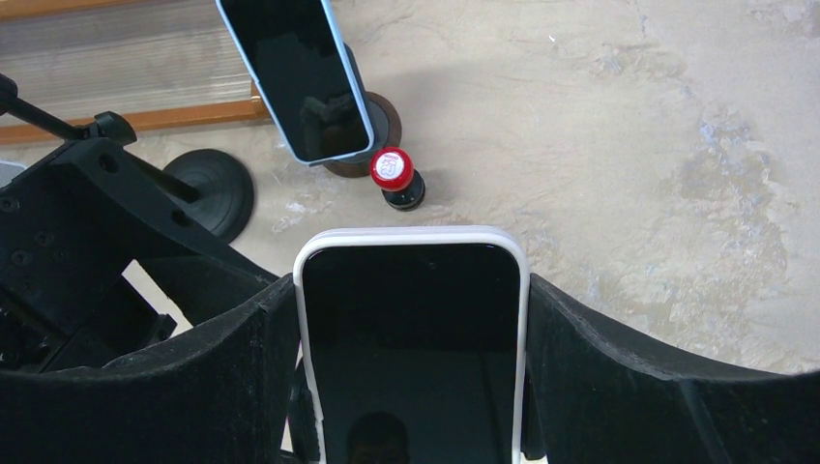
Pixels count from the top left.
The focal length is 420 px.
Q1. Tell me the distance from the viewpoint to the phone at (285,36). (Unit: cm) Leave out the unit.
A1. 30.5

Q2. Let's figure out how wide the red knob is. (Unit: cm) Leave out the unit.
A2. 3.5

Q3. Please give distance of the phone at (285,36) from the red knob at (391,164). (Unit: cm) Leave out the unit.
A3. 12.1

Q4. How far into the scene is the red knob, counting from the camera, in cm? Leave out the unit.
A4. 34.3

